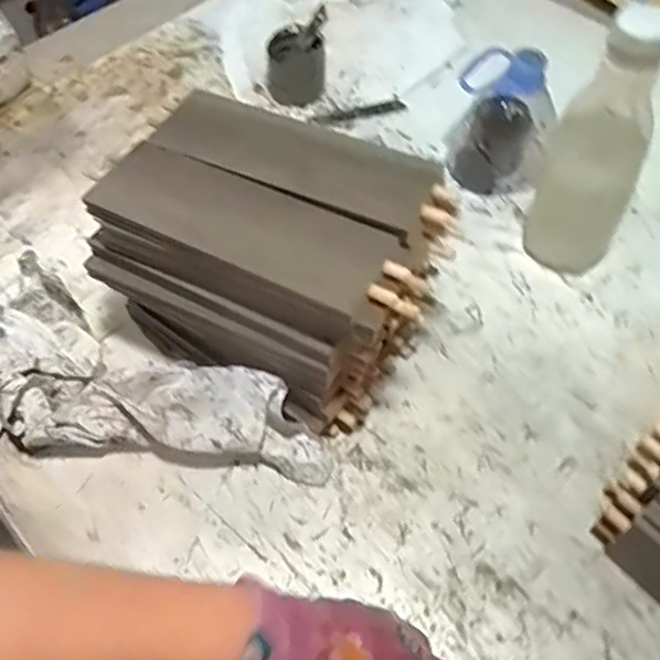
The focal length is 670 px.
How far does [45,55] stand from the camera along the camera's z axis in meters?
0.838

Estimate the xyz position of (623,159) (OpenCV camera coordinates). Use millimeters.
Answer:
(229, -134, 522)

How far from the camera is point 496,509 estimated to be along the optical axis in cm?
48.9

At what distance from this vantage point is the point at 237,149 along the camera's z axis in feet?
1.522

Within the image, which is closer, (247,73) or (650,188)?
(650,188)

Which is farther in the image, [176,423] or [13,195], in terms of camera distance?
[13,195]

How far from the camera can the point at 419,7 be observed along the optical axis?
810 millimetres

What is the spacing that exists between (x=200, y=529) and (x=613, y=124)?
432mm

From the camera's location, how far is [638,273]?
2.002ft

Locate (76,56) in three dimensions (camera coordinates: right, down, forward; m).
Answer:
(-0.322, -0.348, 0.848)

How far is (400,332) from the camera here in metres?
0.548

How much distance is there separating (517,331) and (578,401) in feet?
0.261

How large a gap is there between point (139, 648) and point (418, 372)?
1.061 feet

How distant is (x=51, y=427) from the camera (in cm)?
49.2

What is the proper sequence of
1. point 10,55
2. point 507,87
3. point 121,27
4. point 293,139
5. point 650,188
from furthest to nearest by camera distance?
1. point 121,27
2. point 10,55
3. point 650,188
4. point 507,87
5. point 293,139

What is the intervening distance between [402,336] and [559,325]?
0.472ft

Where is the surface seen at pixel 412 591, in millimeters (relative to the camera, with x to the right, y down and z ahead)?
(57, 180, 459)

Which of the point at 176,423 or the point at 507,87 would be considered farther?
the point at 507,87

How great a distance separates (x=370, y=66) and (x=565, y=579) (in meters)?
0.582

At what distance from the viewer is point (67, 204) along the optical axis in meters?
0.684

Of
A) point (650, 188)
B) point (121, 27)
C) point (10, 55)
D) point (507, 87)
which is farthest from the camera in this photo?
point (121, 27)

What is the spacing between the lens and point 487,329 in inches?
22.84

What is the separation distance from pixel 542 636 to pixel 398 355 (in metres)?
0.233
